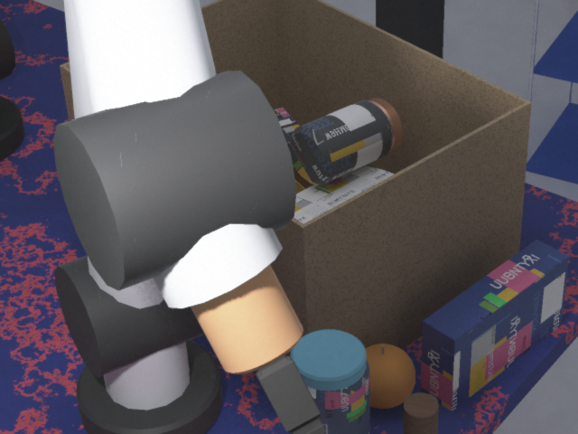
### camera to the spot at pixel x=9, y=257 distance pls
145 cm

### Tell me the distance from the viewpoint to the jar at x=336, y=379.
105 cm

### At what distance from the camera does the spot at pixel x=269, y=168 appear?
76 cm

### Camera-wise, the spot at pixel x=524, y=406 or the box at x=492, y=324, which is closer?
the box at x=492, y=324

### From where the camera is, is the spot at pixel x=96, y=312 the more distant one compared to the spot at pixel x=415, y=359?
no

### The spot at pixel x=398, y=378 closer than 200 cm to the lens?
yes

